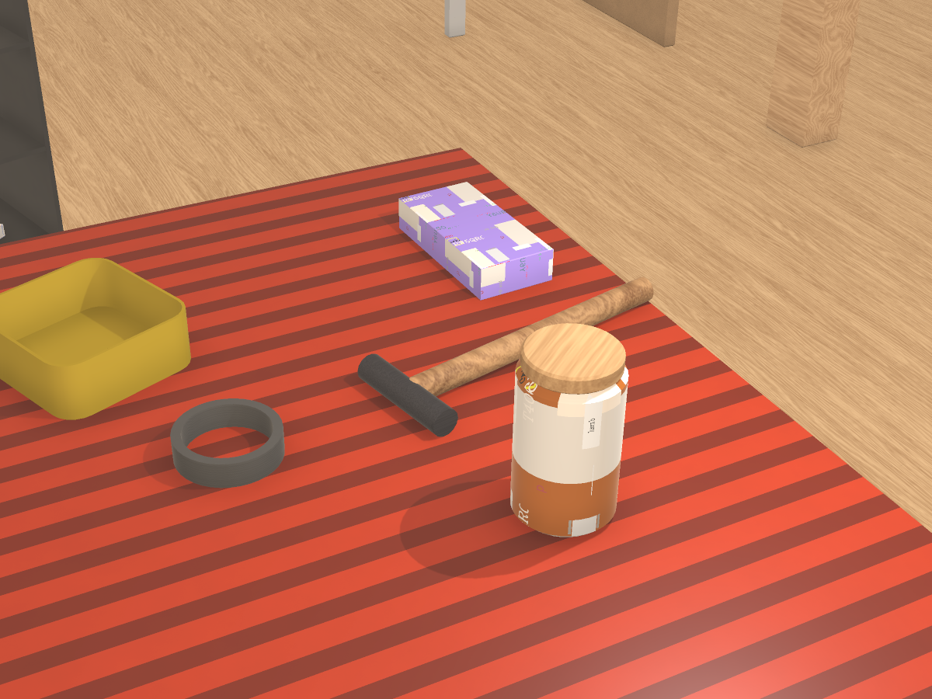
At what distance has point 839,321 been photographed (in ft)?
9.942

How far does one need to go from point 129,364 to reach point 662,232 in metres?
2.265

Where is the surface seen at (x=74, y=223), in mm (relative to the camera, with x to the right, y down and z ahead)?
(-925, -299, 3351)

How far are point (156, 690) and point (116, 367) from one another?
35.6cm

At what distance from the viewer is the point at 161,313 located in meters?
1.318

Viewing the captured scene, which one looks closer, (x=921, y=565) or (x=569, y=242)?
(x=921, y=565)

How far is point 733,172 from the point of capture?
363.9 cm

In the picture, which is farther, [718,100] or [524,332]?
[718,100]

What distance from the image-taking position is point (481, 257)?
4.604 feet

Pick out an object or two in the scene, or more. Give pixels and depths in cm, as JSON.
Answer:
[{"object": "box", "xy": [475, 240], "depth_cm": 143.3}]

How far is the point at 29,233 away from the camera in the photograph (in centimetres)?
251.8

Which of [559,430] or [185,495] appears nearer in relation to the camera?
[559,430]

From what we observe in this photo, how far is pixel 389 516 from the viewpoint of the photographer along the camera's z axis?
3.684 feet

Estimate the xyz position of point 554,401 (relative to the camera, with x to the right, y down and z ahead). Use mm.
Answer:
(65, 38, 1031)

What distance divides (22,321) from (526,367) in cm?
53.9

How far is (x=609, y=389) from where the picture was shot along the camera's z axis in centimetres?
103.9

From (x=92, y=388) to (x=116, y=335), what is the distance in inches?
4.87

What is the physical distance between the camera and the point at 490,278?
4.583 feet
